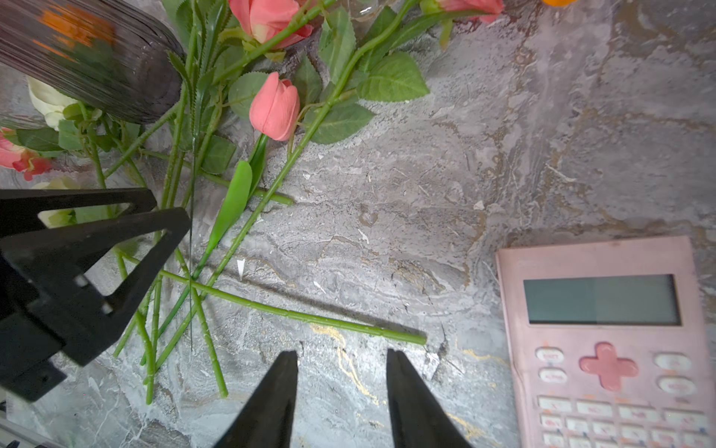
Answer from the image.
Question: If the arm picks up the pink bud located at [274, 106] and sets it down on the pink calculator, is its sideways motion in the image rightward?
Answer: yes

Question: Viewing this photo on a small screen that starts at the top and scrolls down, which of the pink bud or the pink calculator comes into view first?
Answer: the pink bud

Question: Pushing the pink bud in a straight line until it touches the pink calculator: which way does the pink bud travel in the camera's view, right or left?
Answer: right

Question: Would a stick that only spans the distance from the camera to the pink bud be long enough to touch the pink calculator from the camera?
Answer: yes

